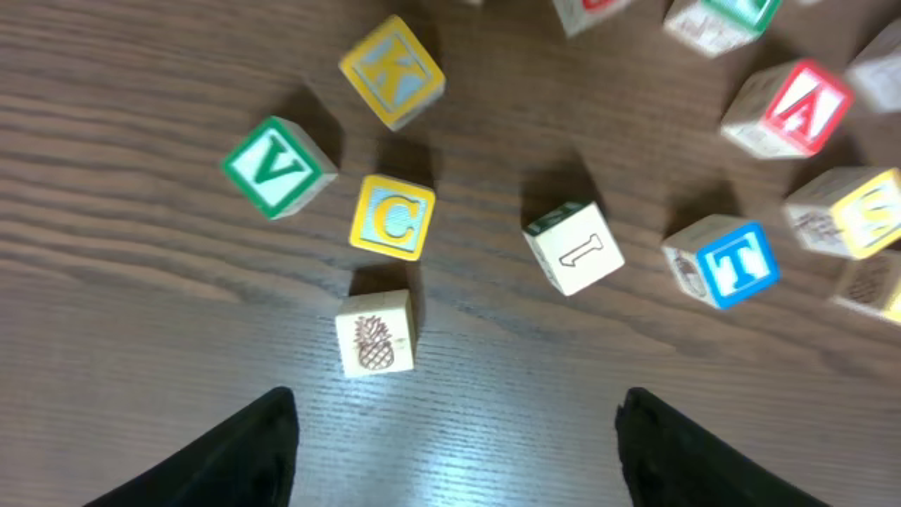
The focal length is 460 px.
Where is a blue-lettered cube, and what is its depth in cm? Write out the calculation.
Pixel: (721, 259)
Edges: (702, 220), (742, 300)
Apparent size = sqrt((742 - 702)^2 + (300 - 220)^2) = 89 px
Actual size ≈ 4.1 cm
Distance = focal length * actual size / apparent size = 460 * 4.1 / 89 = 21.2 cm
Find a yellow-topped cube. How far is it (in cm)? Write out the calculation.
Pixel: (389, 68)
Edges: (363, 98), (424, 49)
Apparent size = sqrt((424 - 363)^2 + (98 - 49)^2) = 78 px
Actual size ≈ 3.0 cm
Distance = focal length * actual size / apparent size = 460 * 3.0 / 78 = 17.7 cm
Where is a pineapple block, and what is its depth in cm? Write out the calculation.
Pixel: (373, 321)
Edges: (371, 295), (380, 372)
Apparent size = sqrt((380 - 371)^2 + (372 - 295)^2) = 78 px
Actual size ≈ 3.4 cm
Distance = focal length * actual size / apparent size = 460 * 3.4 / 78 = 20.1 cm
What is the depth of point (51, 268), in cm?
21.4
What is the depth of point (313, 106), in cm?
20.7
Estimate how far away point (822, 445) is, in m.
0.250
